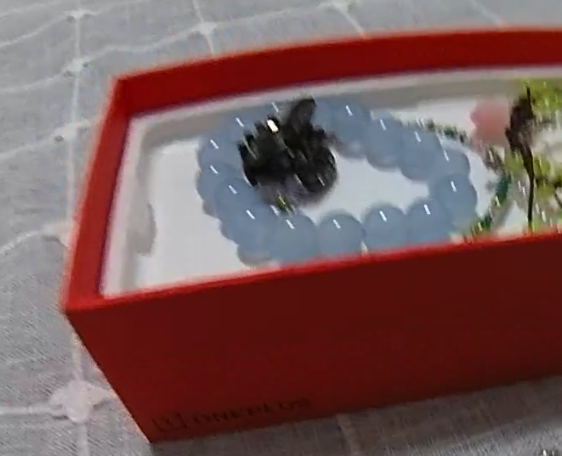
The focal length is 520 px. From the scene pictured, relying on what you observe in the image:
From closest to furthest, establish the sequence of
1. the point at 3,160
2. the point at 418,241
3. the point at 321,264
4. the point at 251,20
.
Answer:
the point at 321,264, the point at 418,241, the point at 3,160, the point at 251,20

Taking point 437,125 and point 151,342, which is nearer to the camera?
point 151,342

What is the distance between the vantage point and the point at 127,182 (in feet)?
0.553

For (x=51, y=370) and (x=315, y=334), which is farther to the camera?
(x=51, y=370)

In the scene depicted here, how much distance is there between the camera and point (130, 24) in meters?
0.347

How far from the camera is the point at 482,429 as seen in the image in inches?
5.71

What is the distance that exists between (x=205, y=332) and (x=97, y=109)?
18.3 centimetres

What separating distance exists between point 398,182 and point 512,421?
0.070 m

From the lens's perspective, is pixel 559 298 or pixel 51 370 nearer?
pixel 559 298

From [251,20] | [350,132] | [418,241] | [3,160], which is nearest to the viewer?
[418,241]

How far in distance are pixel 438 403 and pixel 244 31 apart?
9.01 inches

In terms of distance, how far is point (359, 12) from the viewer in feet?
1.049

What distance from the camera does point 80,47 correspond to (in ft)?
1.096

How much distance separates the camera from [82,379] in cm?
17.3

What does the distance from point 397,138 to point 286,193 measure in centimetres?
3.4

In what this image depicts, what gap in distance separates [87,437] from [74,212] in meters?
0.096

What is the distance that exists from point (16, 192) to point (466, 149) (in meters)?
0.178

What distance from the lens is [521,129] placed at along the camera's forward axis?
0.534 feet

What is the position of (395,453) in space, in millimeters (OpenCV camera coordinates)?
(28, 56, 144)

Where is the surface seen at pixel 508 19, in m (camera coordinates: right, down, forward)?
(0.115, -0.116, 0.305)

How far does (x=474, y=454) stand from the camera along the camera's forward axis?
0.460 ft

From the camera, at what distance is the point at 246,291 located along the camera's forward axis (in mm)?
120

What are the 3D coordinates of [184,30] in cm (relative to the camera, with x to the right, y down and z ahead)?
(-5.6, -10.9, 32.7)
